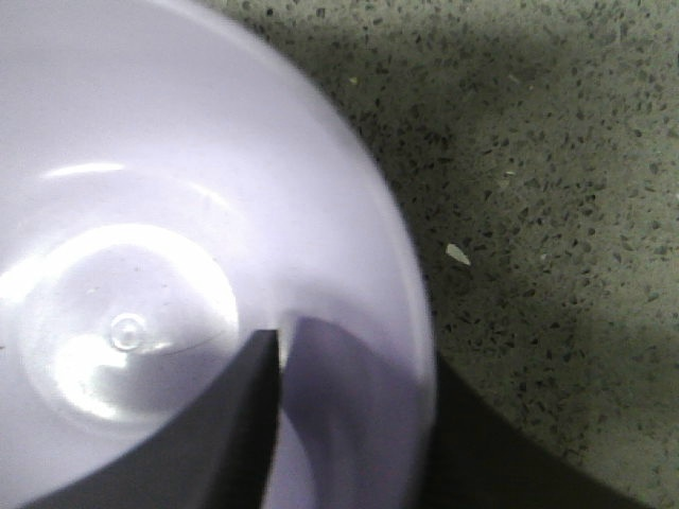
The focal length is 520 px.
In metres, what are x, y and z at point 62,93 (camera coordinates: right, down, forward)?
(-0.052, -0.028, 0.100)

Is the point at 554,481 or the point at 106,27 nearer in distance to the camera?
the point at 554,481

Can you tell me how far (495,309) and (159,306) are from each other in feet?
0.282

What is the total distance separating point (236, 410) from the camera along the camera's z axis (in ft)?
0.267

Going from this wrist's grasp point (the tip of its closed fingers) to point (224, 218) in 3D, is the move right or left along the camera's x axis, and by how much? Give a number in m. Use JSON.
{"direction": "left", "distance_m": 0.026}

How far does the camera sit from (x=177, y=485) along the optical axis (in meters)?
0.061

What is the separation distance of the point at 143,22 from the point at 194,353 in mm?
76

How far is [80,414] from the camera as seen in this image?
0.126 meters

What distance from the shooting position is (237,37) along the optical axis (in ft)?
0.268

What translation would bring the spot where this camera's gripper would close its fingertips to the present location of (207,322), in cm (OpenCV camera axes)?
(-3.1, -1.0, 0.6)

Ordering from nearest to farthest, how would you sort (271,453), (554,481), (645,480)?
1. (554,481)
2. (271,453)
3. (645,480)

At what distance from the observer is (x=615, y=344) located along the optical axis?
14.1cm

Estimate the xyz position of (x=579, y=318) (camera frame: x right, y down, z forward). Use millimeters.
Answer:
(65, 21, 140)

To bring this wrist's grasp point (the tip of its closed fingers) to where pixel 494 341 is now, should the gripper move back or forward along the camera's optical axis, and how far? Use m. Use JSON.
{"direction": "forward", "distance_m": 0.020}

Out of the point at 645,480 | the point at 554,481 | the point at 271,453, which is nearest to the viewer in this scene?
the point at 554,481

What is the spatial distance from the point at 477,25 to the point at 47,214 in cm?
11.8

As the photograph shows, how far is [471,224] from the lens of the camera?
0.140 metres

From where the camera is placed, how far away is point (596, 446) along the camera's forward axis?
0.140 m

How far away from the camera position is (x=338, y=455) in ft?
0.327

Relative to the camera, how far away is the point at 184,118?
3.99 inches

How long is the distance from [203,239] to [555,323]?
0.094m

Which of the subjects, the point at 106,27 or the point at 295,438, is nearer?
the point at 106,27

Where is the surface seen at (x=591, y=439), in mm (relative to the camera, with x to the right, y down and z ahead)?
(67, 54, 140)

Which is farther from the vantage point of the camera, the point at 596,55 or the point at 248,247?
the point at 596,55

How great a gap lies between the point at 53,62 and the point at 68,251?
0.158 ft

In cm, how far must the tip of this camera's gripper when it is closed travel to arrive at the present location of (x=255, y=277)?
2.8

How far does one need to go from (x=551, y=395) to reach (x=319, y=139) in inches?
3.92
